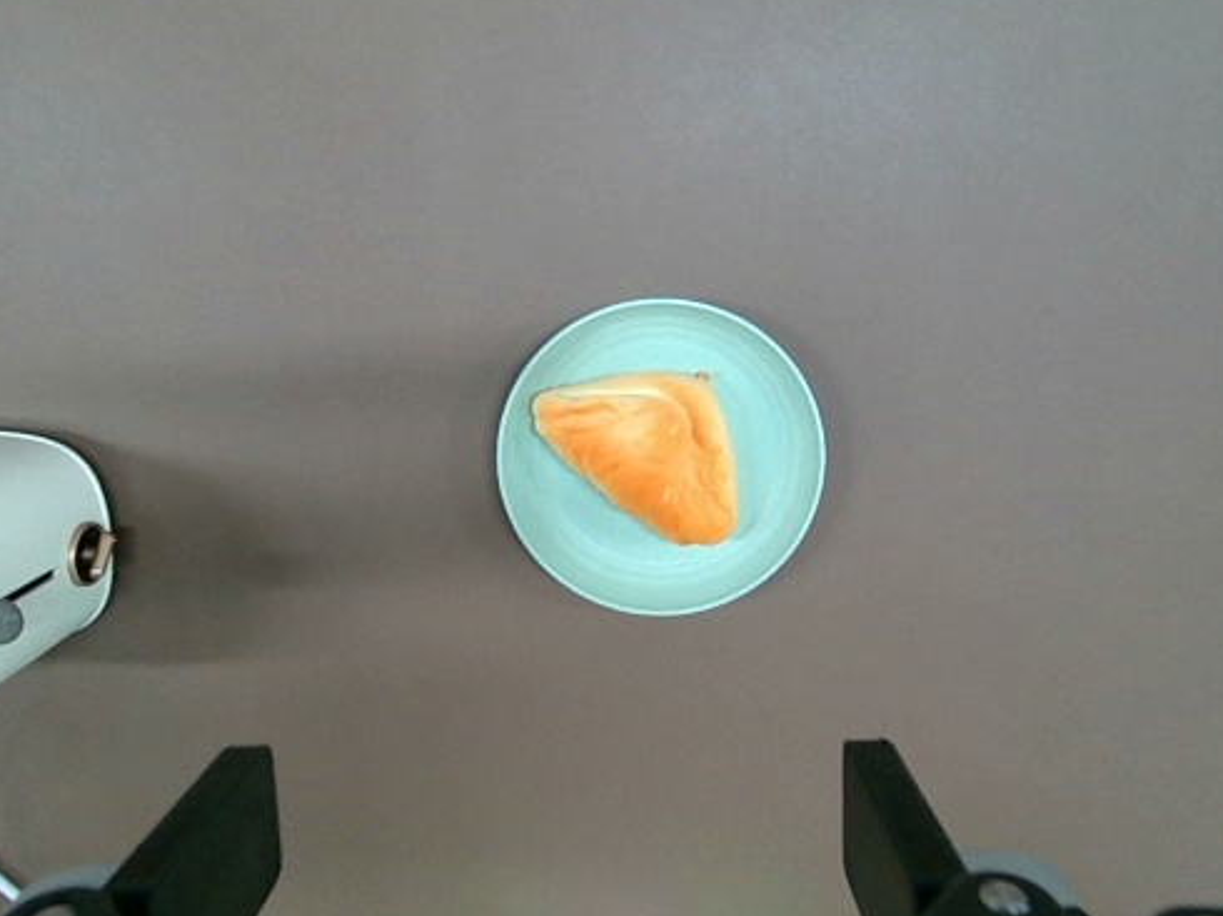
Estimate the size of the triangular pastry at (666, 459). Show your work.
Real span ~ 10.2 cm
Edges: (565, 459), (735, 459)
Span in the image = 735 - 565 = 170 px
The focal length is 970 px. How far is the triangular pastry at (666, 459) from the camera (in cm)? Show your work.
Depth = focal length * real span / span in the image = 970 * 10.2 / 170 = 58.2 cm
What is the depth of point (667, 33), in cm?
56.1
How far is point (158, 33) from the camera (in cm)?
56.8
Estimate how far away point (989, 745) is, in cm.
64.5
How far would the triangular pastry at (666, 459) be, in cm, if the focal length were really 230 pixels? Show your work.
Depth = focal length * real span / span in the image = 230 * 10.2 / 170 = 13.8 cm
